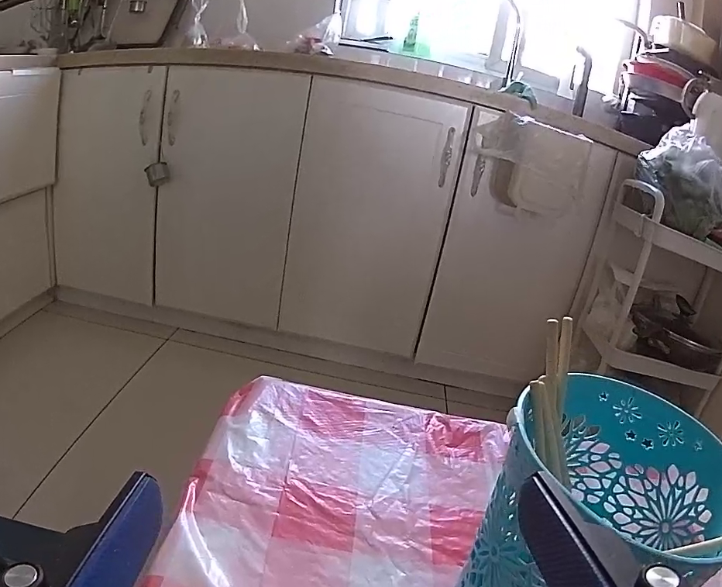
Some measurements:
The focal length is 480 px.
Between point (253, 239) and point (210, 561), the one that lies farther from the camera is point (253, 239).
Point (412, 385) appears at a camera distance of one hundred twenty-seven centimetres.
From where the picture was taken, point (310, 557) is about twenty-seven centimetres away.
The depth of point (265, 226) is one hundred sixteen centimetres.
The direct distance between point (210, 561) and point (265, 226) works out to ninety-eight centimetres.
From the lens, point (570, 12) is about one hundred forty centimetres away.
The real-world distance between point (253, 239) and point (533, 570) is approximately one hundred ten centimetres.
